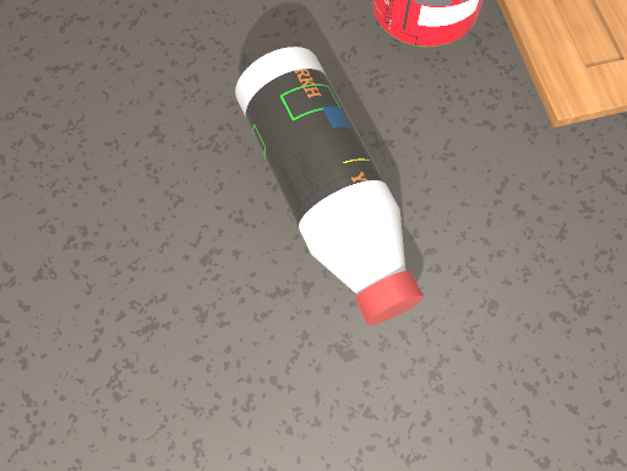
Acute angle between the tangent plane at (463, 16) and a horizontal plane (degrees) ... 89°
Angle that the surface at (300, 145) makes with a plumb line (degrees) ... 67°
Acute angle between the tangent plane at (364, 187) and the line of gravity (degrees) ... 69°
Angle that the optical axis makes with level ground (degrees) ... 69°
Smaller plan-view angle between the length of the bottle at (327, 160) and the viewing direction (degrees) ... 23°
